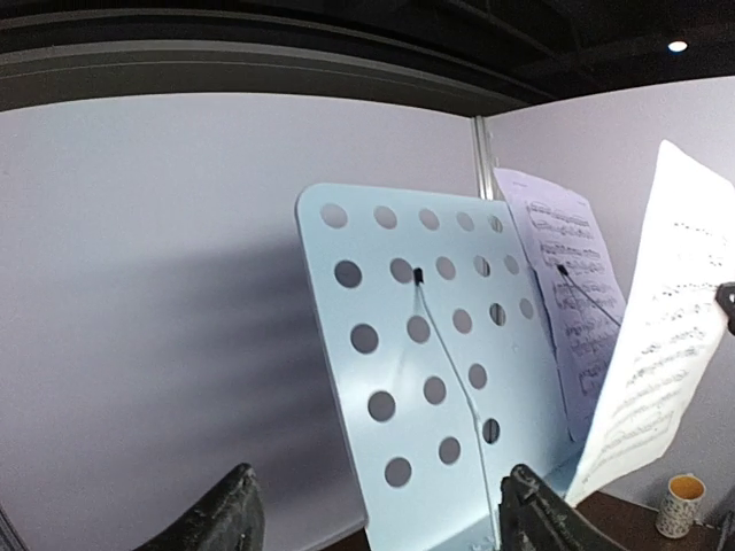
Prompt: From the camera, how far is pixel (544, 171), in cm? Leave out the unit.
Response: 83.2

Prompt: Quick one: how much further out is pixel (245, 79) than pixel (564, 270), in cm? Leave out the unit.
Response: 187.8

Prompt: Let me check the distance from pixel (319, 52) to pixel (357, 22). (in cm) Leave out the unit.
Response: 34.7

Prompt: Which would the camera see as farther away: pixel (319, 52) or pixel (225, 398)?
Response: pixel (319, 52)

Prompt: depth from camera for pixel (357, 22)
(in cm) Leave out the unit.
Response: 226.5

